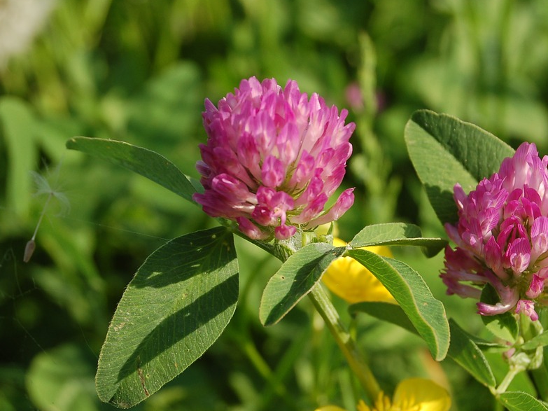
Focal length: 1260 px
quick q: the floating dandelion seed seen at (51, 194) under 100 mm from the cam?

No.

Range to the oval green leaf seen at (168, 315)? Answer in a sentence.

Seen from the camera, the oval green leaf seen at (168, 315) lies at a depth of 179 mm.

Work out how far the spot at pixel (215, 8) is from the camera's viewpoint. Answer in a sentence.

The range from the camera to the spot at pixel (215, 8) is 359 mm.

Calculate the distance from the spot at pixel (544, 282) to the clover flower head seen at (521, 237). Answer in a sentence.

Measured point to point, the spot at pixel (544, 282) and the clover flower head seen at (521, 237) are 8 mm apart.

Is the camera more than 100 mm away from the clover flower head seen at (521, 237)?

Yes.

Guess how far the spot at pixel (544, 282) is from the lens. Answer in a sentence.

In this image, the depth of the spot at pixel (544, 282) is roughly 179 mm.

